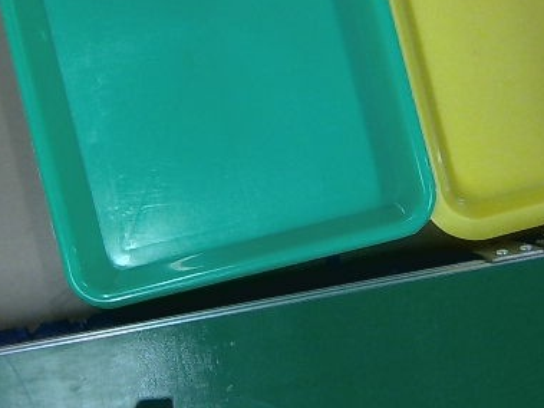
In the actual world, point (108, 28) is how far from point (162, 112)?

about 7.0 cm

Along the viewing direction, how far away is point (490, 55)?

about 45.0 cm

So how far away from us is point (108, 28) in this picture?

about 46.8 cm

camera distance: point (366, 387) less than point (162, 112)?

yep

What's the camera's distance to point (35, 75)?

about 45.8 cm

